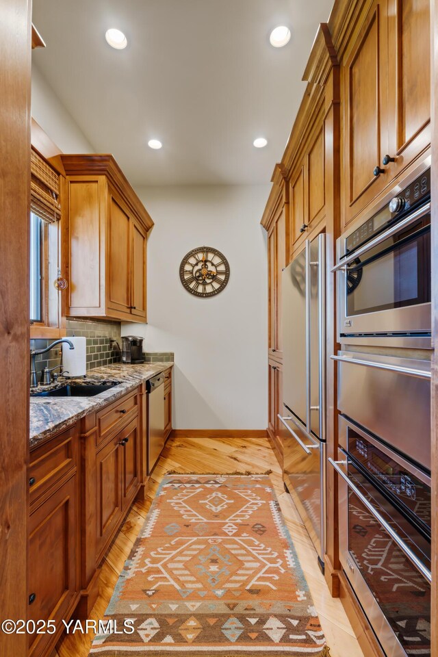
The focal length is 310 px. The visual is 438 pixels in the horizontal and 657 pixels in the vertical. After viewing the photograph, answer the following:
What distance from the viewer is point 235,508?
85.0 inches

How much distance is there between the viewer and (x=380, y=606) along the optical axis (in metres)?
1.01

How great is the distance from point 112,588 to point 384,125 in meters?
2.20

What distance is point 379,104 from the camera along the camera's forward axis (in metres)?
1.04

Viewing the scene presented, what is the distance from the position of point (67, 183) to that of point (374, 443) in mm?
2564

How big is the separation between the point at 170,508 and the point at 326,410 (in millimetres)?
1370

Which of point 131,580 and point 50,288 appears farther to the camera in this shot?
point 50,288

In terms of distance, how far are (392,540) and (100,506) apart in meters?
1.21

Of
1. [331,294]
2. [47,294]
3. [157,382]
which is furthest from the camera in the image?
[157,382]

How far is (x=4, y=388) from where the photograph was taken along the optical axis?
533 mm

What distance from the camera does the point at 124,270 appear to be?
287cm

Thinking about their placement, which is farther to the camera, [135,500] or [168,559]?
[135,500]

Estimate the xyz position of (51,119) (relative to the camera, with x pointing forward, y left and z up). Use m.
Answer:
(2.25, 1.20, 1.50)

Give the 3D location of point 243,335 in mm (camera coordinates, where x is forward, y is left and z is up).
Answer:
(3664, -284, -76)

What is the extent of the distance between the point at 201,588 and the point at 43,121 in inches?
116

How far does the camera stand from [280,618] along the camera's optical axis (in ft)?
4.31

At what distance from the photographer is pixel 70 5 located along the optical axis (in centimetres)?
165

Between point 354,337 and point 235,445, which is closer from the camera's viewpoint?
point 354,337

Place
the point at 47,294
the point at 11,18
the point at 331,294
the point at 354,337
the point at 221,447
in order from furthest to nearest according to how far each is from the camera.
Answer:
the point at 221,447, the point at 47,294, the point at 331,294, the point at 354,337, the point at 11,18

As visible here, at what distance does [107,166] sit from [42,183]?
51 centimetres

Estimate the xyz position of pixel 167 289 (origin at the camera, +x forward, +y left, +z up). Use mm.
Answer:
(3691, 608, 463)

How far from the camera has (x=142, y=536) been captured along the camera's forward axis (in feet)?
6.09

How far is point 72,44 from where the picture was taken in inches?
73.5
